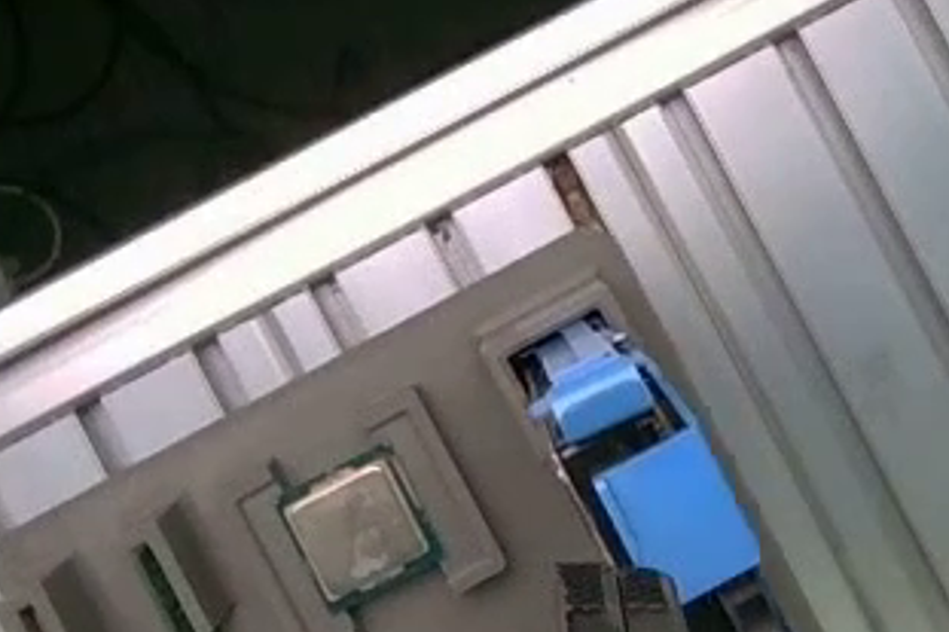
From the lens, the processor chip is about 13.4 inches away.
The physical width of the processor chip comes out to 1.3 inches.
